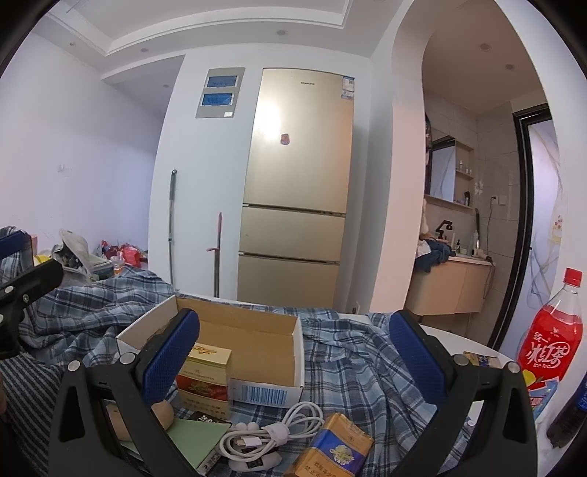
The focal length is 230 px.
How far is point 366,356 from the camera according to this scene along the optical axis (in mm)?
319

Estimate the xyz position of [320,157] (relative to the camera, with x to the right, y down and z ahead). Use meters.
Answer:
(0.140, -0.437, 1.068)

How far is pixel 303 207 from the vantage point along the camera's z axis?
1.102 m

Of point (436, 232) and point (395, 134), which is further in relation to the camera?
point (436, 232)

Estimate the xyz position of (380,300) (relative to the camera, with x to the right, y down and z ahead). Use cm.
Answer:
(53.3, 33.3, 126.0)

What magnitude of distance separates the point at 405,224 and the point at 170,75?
283.9 cm

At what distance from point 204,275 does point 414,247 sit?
1510 millimetres

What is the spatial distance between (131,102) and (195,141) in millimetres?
2022

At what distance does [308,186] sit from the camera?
1089 mm

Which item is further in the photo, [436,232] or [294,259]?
[436,232]

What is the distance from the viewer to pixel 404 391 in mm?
212

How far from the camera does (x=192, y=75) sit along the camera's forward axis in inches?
56.04

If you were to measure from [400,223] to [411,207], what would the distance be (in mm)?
117

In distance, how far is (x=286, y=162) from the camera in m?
1.071

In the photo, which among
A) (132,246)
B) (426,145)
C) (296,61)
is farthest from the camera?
(132,246)

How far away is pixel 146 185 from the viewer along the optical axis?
2934mm

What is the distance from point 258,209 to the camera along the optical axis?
3.622 feet

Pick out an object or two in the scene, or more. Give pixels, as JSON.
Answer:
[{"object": "coiled white cable", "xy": [271, 432]}, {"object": "red ice tea bottle", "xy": [550, 348]}]
